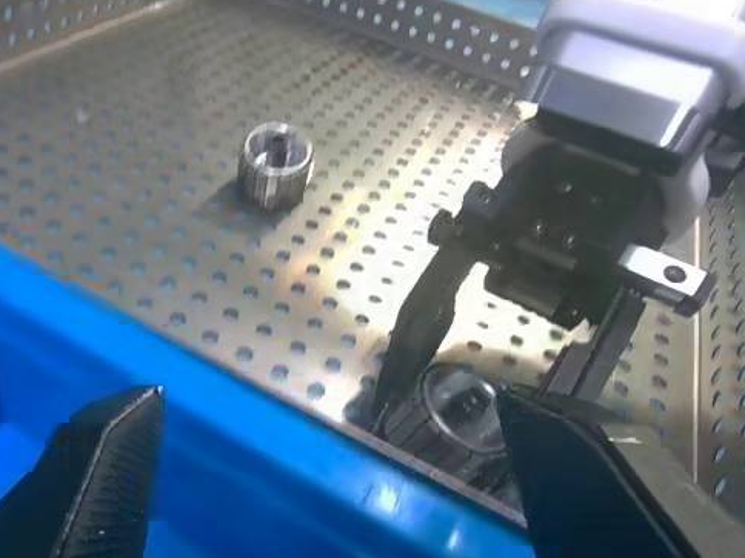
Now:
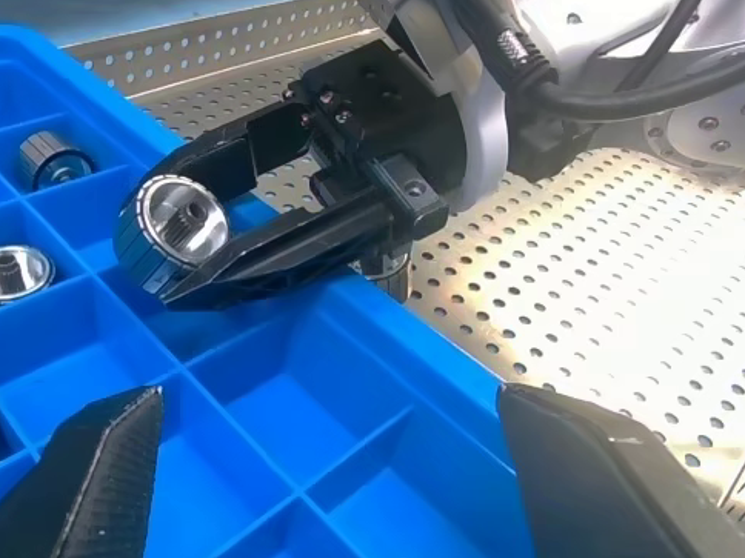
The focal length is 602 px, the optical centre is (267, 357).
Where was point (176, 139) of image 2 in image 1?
out of view
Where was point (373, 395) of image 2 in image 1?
out of view
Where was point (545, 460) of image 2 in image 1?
on the gripper
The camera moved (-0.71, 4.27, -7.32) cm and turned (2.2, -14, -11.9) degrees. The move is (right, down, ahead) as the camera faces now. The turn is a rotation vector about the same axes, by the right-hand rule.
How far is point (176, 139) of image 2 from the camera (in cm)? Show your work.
In image 1: out of view, so can't triangulate
Depth by eye ~ 25.2 cm
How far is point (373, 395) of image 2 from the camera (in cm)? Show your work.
In image 1: out of view, so can't triangulate
Depth by eye ~ 20.2 cm
